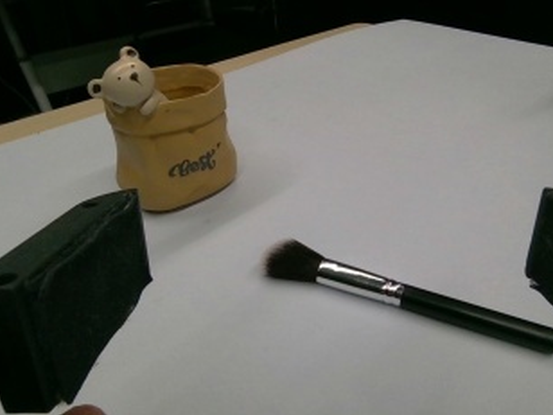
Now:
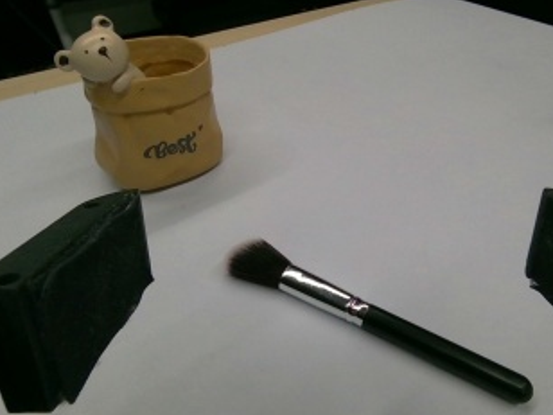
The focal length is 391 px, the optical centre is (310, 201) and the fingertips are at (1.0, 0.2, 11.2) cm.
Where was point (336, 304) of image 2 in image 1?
[373, 288]
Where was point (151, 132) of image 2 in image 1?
[175, 151]
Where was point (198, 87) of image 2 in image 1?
[216, 107]
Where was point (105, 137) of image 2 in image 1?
[129, 160]
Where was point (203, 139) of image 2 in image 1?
[221, 156]
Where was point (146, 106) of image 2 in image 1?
[170, 127]
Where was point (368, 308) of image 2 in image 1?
[404, 287]
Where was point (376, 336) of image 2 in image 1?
[414, 313]
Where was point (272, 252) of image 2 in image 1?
[304, 249]
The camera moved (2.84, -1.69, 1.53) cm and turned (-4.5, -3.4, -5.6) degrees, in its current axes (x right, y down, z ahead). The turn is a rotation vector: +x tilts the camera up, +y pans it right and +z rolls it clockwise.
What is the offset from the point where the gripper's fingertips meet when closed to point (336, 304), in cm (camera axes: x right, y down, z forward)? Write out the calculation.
In image 1: (373, 288)
Lens distortion: small
Corrected for the turn = (373, 288) rotated by (4.5, 3.4, 5.6) degrees = (389, 264)
Disparity in x = 389 − 336 = 53 px
Pixels from centre = 389 − 310 = 79 px
Depth = (focal length × move right − pixels from centre × move ahead) ÷ disparity = (391 × 2.84 − 79 × 1.53) ÷ 53 = (1110.44 − 120.87) ÷ 53 = 989.57 ÷ 53 = 18.7 cm
Right of the camera = (x − centre x) × depth ÷ focal length = (336 − 310) × 18.7 ÷ 391 = 1.2 cm
Down from the camera = (y − centre y) × depth ÷ focal length = (304 − 201) × 18.7 ÷ 391 = 4.9 cm
Offset = (right, down, depth) − fingertips = (1.2, 4.9, 18.7) − (1.0, 0.2, 11.2) = (0.2, 4.7, 7.5) cm
Is that point where the fingertips would close? no
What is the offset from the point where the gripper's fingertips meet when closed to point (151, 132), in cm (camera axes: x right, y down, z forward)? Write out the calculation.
In image 1: (175, 151)
Lens distortion: small
Corrected for the turn = (175, 151) rotated by (4.5, 3.4, 5.6) degrees = (206, 109)
Disparity in x = 206 − 151 = 55 px
Pixels from centre = 206 − 310 = -104 px
Depth = (focal length × move right − pixels from centre × move ahead) ÷ disparity = (391 × 2.84 − (-104) × 1.53) ÷ 55 = (1110.44 − (-159.12)) ÷ 55 = 1269.56 ÷ 55 = 23.1 cm
Right of the camera = (x − centre x) × depth ÷ focal length = (151 − 310) × 23.1 ÷ 391 = -9.4 cm
Down from the camera = (y − centre y) × depth ÷ focal length = (132 − 201) × 23.1 ÷ 391 = -4.1 cm
Offset = (right, down, depth) − fingertips = (-9.4, -4.1, 23.1) − (1.0, 0.2, 11.2) = (-10.4, -4.3, 11.9) cm
Is that point where the fingertips would close? no
